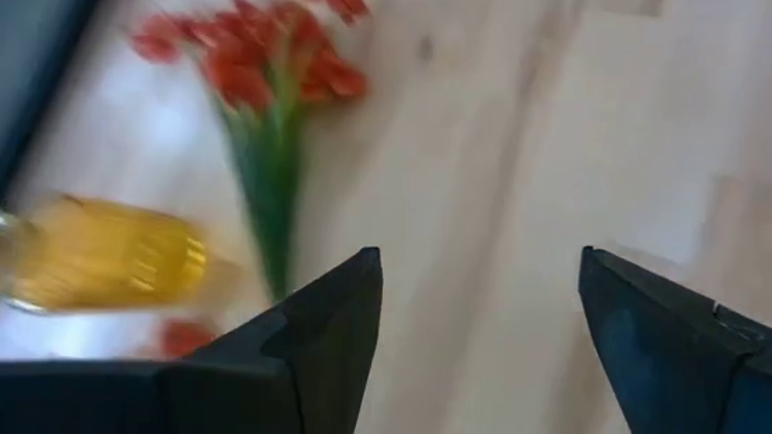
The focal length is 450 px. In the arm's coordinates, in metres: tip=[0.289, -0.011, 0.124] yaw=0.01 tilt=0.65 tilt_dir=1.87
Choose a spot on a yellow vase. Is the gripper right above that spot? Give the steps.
Yellow vase: pixel (99, 253)
Where the gripper would land: (517, 291)
Gap right in the image: about -0.210 m
Gap up in the image: about 0.018 m
Image right, in the arm's axes = (cos(yaw), sin(yaw)) = (cos(0.01), sin(0.01)) = (1.000, 0.010)
Image up, in the arm's axes = (-sin(yaw), cos(yaw)) = (-0.010, 1.000)
Move = gap right * image right + gap up * image up = -0.210 * (1.000, 0.010) + 0.018 * (-0.010, 1.000) = (-0.210, 0.016) m
Target = tip + move = (0.289, -0.011) + (-0.210, 0.016) = (0.079, 0.005) m
Distance to move = sqrt((-0.210)^2 + 0.016^2) = 0.211 m
Lined up (within 0.02 m)? 0.211 >= 0.02, so no
